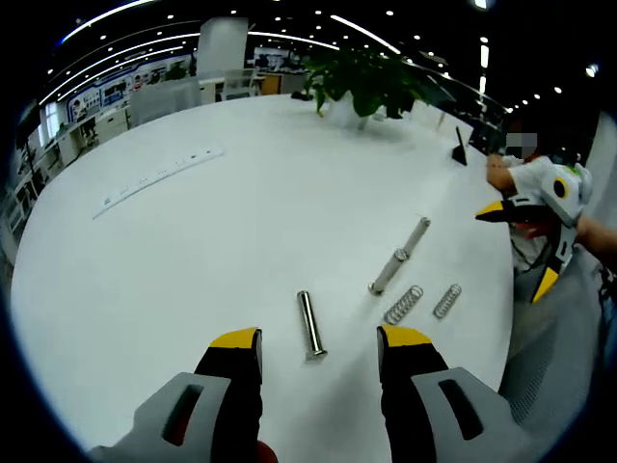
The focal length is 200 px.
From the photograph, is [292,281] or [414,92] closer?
[292,281]

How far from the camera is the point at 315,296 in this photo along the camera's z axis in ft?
0.61

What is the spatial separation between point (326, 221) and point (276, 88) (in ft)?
14.06

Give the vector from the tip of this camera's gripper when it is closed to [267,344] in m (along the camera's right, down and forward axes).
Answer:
(-0.044, 0.031, 0.032)

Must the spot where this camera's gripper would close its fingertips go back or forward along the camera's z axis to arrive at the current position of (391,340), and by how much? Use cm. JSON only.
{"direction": "back", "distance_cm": 3.0}

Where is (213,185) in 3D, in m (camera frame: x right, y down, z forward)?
(-0.159, -0.075, 0.279)

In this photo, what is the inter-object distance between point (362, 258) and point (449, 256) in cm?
14.7

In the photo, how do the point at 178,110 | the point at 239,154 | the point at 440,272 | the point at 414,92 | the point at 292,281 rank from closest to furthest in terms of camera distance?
the point at 292,281, the point at 440,272, the point at 239,154, the point at 414,92, the point at 178,110

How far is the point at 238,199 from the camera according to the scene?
0.27 meters

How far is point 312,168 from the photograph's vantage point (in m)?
0.35

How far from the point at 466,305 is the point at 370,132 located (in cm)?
58.7

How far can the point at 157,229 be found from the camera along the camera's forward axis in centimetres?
20.4

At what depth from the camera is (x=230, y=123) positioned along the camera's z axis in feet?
1.61

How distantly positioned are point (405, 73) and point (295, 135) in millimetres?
362

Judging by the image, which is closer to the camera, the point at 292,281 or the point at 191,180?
the point at 292,281

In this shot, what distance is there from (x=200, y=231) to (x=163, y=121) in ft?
2.29

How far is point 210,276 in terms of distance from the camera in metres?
0.18

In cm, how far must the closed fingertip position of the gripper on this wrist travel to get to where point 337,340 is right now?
5.6

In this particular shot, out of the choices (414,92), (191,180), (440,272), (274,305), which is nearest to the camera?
(274,305)

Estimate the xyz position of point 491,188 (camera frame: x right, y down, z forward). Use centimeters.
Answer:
(65.9, -17.6, 55.5)

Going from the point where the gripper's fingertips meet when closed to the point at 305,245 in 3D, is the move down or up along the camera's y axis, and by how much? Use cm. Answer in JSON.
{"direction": "up", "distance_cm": 4.7}

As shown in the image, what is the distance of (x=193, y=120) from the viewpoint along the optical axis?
519mm

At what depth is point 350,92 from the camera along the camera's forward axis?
474mm

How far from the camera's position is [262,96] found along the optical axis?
0.85 meters

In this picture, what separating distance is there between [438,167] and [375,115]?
0.44 meters

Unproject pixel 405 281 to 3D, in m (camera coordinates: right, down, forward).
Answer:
(0.100, 0.053, 0.214)

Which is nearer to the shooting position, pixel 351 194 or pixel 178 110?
pixel 351 194
